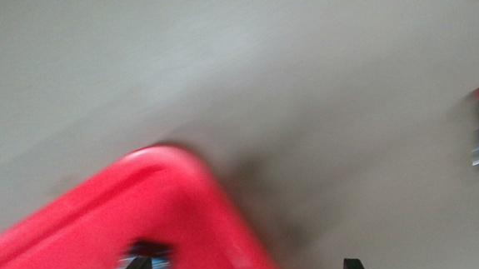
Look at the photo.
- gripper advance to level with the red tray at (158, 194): 0.092 m
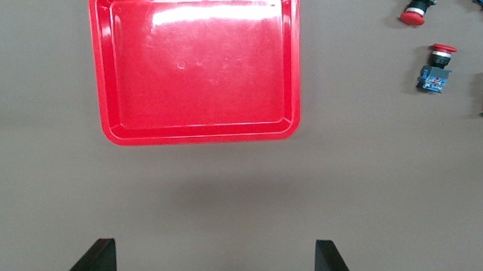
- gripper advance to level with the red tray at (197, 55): 0.415 m
